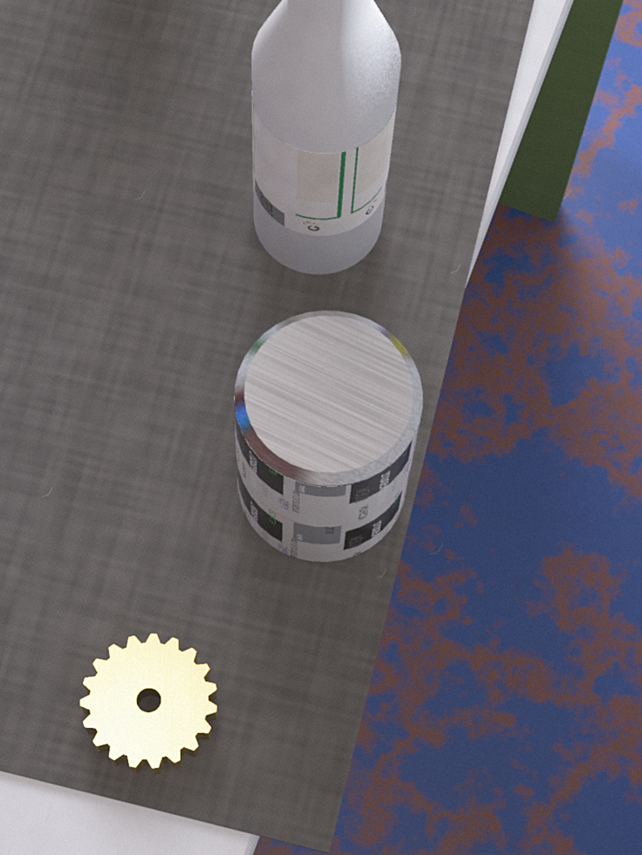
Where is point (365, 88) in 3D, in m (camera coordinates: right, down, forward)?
(0.017, -0.133, 0.764)

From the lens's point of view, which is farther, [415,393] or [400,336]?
[400,336]

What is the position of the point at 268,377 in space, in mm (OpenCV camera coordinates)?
(-20, -19, 763)

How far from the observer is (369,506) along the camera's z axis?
790mm

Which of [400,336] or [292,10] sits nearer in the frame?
[292,10]

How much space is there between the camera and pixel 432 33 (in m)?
0.948

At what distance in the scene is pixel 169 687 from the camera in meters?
0.815

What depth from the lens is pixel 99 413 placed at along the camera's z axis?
87.4cm

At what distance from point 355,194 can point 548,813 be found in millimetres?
918

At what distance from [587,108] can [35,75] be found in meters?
0.790

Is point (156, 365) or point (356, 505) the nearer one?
point (356, 505)

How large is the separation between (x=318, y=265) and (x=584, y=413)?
902 mm

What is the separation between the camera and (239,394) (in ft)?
2.502

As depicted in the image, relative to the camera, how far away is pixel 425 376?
0.884 metres

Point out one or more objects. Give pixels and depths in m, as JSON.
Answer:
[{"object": "can", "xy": [325, 434], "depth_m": 0.756}]

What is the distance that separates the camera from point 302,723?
2.712 ft

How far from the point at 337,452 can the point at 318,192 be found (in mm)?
131

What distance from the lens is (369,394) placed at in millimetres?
762
